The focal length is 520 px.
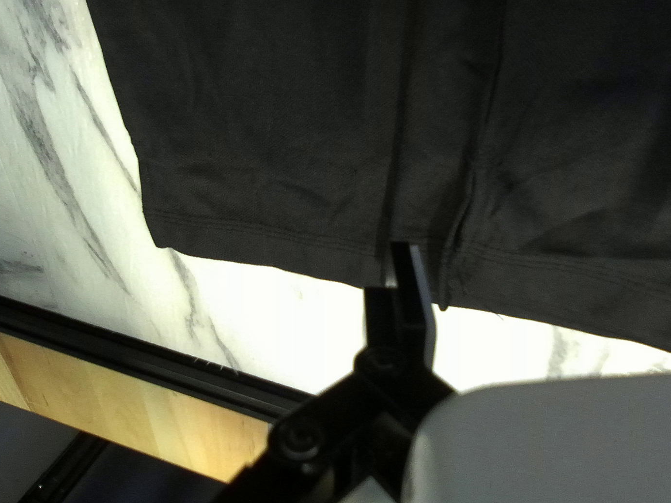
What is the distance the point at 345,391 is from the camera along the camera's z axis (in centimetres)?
10.2

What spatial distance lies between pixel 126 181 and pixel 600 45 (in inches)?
8.16

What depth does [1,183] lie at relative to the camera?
286 mm

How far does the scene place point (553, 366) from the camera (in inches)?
9.10

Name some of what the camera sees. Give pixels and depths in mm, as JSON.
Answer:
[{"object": "hem", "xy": [264, 247], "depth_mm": 245}]

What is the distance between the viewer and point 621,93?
0.16 metres

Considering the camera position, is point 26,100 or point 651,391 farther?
point 26,100

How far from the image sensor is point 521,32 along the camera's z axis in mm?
160

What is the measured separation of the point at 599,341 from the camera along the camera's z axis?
0.22 m

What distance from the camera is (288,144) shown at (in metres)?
0.21

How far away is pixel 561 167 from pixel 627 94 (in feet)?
0.10

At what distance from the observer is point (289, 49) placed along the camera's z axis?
0.19 meters

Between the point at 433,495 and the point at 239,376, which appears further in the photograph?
the point at 239,376

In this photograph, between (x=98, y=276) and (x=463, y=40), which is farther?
(x=98, y=276)

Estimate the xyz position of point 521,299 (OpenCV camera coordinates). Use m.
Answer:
(0.076, 0.020, 0.213)

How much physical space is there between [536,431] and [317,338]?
0.21 m

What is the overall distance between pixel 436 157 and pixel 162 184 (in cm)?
12.7

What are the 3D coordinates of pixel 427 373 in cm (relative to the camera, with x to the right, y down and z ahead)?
(1.7, 2.3, 9.9)
